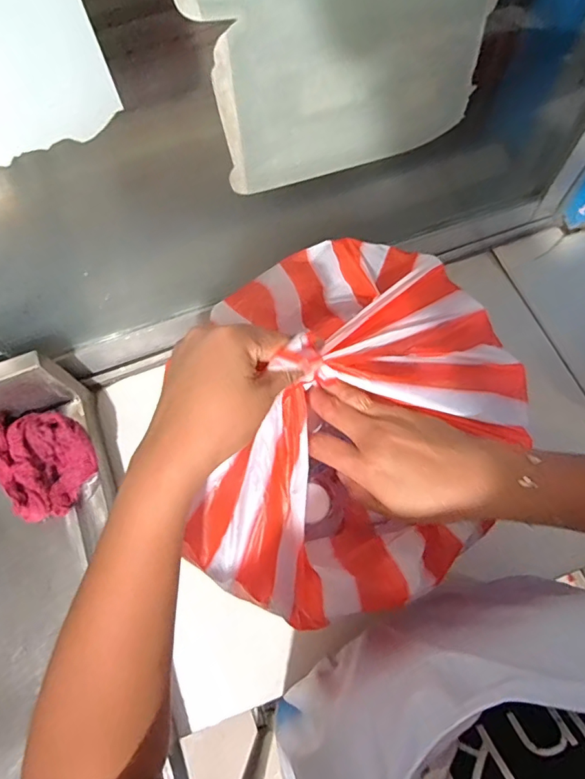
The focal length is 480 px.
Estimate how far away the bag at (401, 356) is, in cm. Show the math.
Edge pixels: (326, 240), (326, 627)
Actual span ≈ 29.4 cm
Span in the image = 627 - 240 = 387 px
Depth = focal length * actual span / span in the image = 480 * 29.4 / 387 = 36.5 cm
